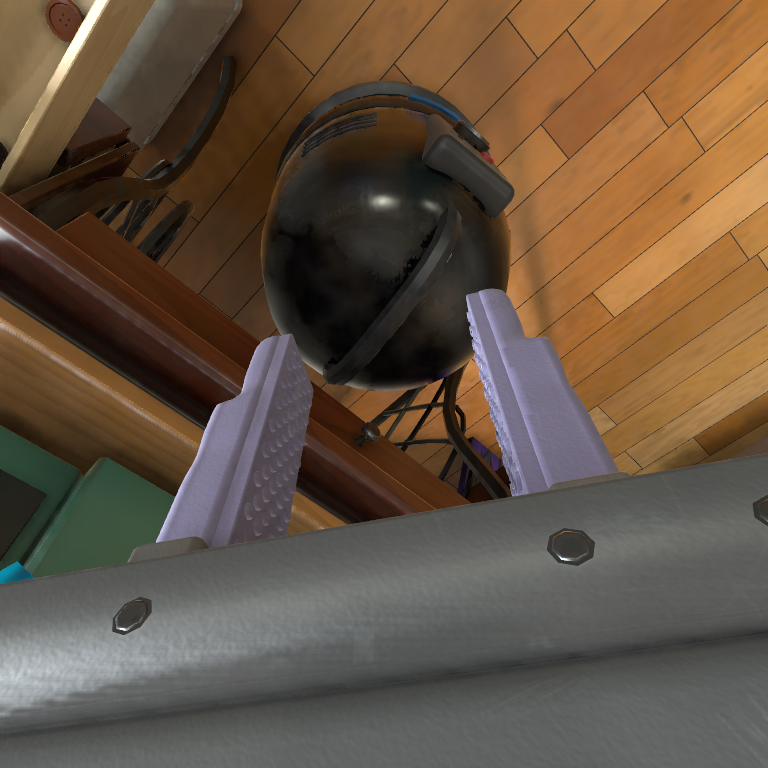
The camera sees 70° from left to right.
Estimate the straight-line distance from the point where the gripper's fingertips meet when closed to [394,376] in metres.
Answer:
0.524

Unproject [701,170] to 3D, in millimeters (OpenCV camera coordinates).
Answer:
(580, -390, 1003)

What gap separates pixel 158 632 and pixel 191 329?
0.352 m

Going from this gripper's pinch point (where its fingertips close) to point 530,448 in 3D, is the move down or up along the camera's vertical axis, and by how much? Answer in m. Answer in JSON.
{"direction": "down", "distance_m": 0.021}

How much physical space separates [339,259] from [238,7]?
0.531 m

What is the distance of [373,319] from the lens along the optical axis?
62.2 cm

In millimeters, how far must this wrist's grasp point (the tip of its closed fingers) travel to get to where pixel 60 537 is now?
212

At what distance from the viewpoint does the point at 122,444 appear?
0.328 m

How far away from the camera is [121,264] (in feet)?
1.238

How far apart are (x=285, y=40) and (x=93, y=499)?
2.834ft

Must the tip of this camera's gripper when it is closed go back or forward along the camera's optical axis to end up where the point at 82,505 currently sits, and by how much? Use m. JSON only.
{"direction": "forward", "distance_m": 0.133}

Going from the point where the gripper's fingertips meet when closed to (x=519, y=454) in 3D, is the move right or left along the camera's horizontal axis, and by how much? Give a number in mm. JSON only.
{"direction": "right", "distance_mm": 22}

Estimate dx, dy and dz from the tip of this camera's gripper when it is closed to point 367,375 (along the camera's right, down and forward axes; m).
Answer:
(-0.021, 0.000, 0.523)

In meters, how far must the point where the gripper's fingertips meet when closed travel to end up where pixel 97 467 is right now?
0.231

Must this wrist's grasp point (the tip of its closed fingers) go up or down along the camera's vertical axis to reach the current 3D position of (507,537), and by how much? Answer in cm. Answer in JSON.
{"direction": "down", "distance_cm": 2.8}

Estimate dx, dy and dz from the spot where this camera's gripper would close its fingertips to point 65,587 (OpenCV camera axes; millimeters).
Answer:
(-41, 37, -82)

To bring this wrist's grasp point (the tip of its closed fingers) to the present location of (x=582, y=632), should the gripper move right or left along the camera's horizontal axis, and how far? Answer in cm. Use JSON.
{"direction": "right", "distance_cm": 1.8}

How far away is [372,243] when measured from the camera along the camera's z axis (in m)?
0.581

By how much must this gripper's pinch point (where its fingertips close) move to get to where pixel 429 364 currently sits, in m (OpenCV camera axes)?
(0.055, -0.013, 0.514)

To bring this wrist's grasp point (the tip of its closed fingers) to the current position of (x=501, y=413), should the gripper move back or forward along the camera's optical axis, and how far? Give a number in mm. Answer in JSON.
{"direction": "back", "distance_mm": 52}
